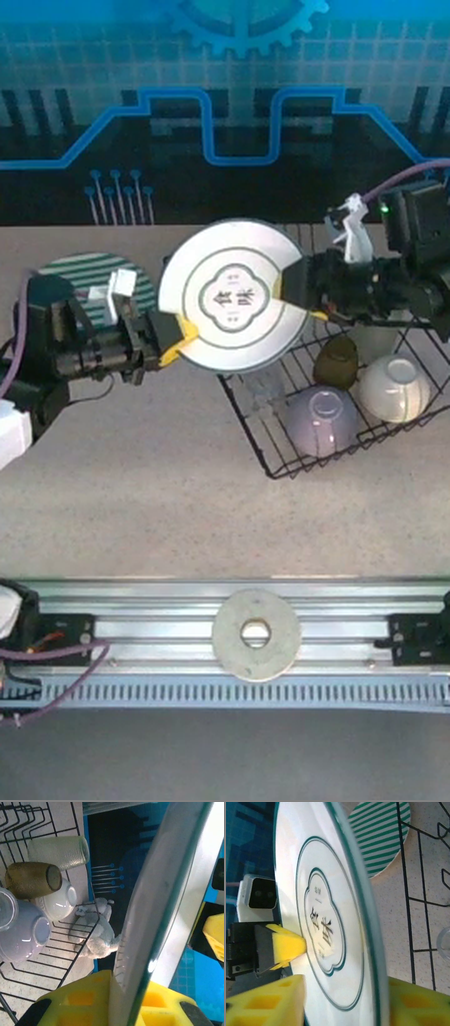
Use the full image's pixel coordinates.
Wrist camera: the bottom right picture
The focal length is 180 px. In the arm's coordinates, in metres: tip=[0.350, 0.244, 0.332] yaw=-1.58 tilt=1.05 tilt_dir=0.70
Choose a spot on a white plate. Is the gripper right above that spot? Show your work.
White plate: pixel (326, 919)
Where the gripper would land: (357, 982)
Gap right in the picture ≈ -0.028 m
Gap up in the picture ≈ 0.043 m
Picture right, in the arm's axes = (cos(yaw), sin(yaw)) = (cos(-1.58), sin(-1.58)) = (-0.009, -1.000)
Picture up, in the arm's axes = (-sin(yaw), cos(yaw)) = (1.000, -0.009)
Move = gap right * picture right + gap up * picture up = -0.028 * (-0.009, -1.000) + 0.043 * (1.000, -0.009) = (0.043, 0.028) m
Goal = tip + move = (0.350, 0.244) + (0.043, 0.028) = (0.393, 0.272) m
Distance to move = sqrt(0.043^2 + 0.028^2) = 0.051 m
Lined up (within 0.02 m)? 0.051 >= 0.02, so no
